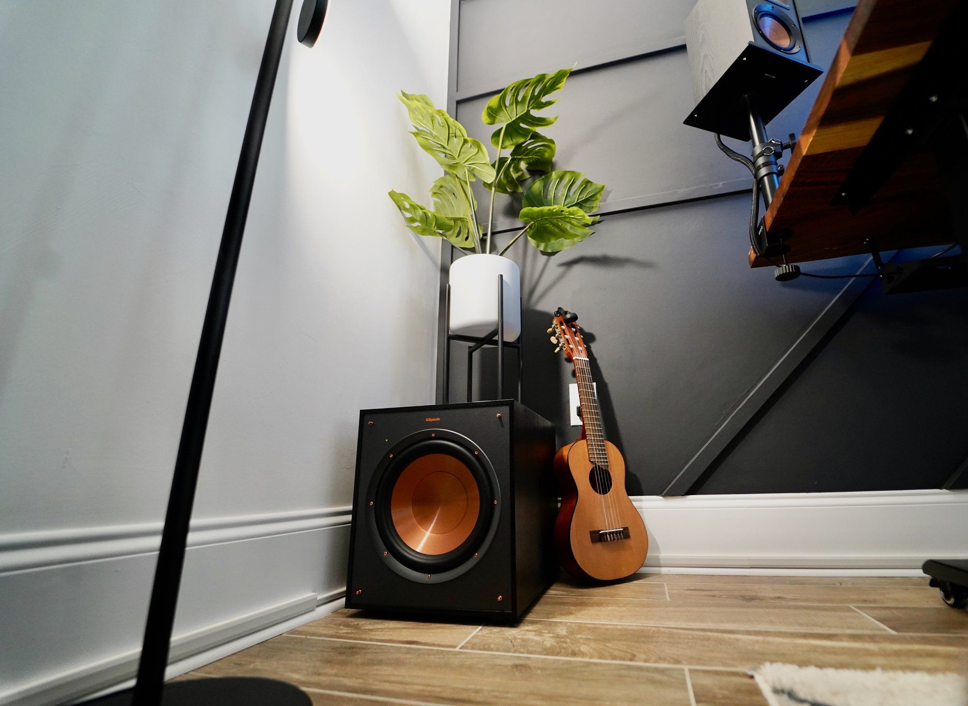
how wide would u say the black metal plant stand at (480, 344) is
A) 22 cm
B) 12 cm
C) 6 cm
A
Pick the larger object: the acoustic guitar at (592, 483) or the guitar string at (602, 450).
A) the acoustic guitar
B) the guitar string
A
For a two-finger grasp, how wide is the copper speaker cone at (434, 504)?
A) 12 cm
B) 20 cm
B
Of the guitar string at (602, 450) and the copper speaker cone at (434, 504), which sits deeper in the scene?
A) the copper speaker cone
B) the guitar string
B
